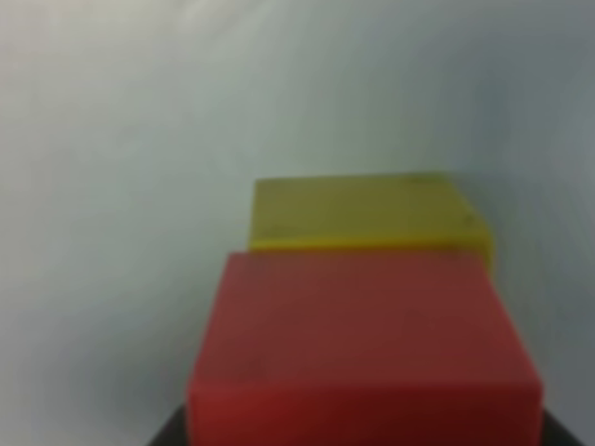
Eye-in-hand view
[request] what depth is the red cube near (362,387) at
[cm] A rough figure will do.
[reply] In this image, the depth of the red cube near (362,387) is roughly 10cm.
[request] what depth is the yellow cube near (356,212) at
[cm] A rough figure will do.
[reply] In this image, the depth of the yellow cube near (356,212) is roughly 14cm.
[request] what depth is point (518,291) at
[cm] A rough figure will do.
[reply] In this image, the depth of point (518,291) is roughly 17cm.
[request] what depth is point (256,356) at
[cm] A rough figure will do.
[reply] In this image, the depth of point (256,356) is roughly 10cm.
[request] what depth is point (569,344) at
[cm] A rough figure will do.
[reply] In this image, the depth of point (569,344) is roughly 18cm.
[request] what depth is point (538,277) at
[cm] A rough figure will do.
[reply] In this image, the depth of point (538,277) is roughly 17cm.
